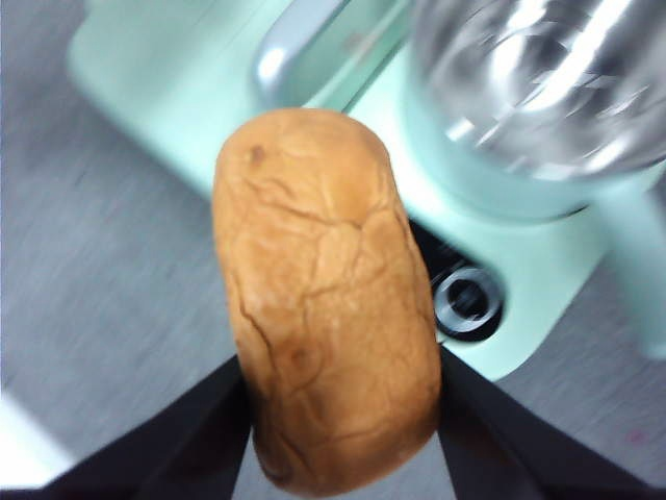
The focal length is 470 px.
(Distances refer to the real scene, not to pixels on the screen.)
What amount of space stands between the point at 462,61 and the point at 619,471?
0.611ft

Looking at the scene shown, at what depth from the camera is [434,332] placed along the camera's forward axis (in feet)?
0.35

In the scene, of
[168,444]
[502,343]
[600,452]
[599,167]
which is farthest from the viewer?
[600,452]

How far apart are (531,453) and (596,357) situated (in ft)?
0.97

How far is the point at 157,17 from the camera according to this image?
30.1cm

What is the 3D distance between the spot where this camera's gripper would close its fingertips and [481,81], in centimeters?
15.3

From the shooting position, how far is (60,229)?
14.81 inches

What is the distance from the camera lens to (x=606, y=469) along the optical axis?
0.07 metres

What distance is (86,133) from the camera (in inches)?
15.41

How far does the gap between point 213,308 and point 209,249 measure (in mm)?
46

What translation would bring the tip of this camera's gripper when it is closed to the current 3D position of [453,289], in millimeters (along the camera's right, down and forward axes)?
(63, -6, 144)

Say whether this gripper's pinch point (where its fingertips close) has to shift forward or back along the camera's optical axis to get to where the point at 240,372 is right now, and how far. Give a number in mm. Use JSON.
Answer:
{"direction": "back", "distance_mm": 19}

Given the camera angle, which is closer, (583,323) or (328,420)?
(328,420)

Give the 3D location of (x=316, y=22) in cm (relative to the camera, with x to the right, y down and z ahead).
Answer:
(-1.3, -11.9, 24.9)

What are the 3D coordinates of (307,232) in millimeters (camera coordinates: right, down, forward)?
(-7, -3, 95)

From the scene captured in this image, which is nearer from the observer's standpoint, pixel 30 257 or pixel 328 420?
pixel 328 420

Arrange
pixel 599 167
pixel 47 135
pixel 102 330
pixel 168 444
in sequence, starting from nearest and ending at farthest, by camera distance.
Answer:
pixel 168 444 < pixel 599 167 < pixel 102 330 < pixel 47 135

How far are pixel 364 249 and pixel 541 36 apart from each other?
181mm

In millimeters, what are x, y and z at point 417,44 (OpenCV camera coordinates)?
(36, -95, 219)

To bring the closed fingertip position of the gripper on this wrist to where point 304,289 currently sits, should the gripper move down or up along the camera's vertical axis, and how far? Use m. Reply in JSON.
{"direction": "up", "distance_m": 0.021}

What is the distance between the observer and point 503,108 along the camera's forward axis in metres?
0.22

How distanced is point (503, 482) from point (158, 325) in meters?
0.32

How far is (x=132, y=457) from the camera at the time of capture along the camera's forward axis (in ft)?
0.24

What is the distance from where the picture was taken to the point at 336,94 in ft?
0.96

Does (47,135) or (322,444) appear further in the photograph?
(47,135)

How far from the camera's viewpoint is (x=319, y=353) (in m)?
0.09
